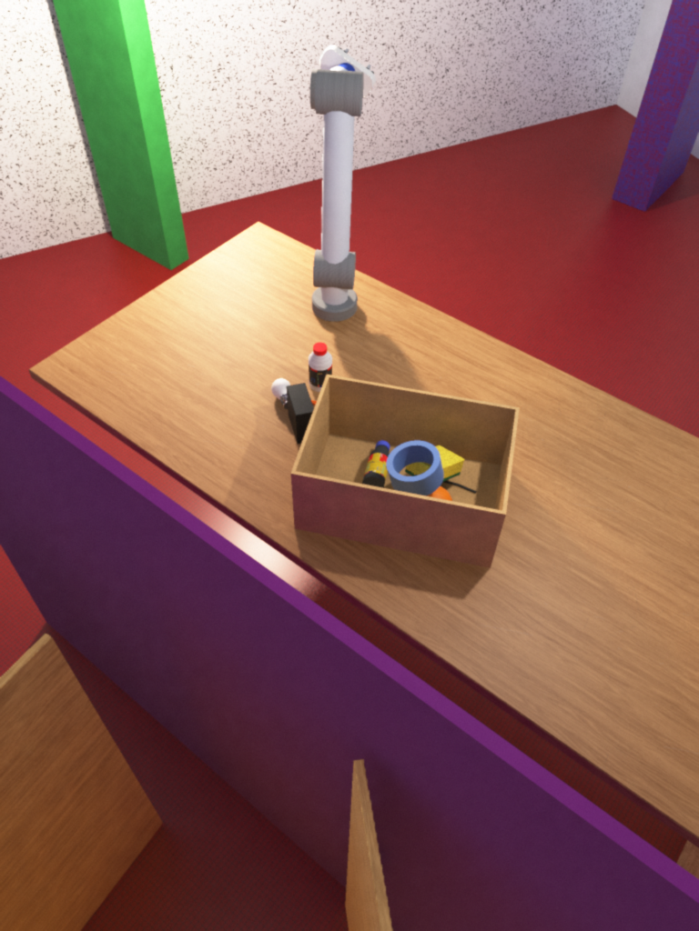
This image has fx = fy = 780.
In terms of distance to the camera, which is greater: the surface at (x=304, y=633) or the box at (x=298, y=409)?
The box at (x=298, y=409) is further.
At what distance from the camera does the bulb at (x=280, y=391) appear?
I'd estimate 169 cm.
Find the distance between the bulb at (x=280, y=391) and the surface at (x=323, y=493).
Estimated: 38 cm.
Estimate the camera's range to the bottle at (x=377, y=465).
The camera is 153 cm from the bottle at (x=377, y=465).
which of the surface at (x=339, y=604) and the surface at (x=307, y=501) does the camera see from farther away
I think the surface at (x=339, y=604).
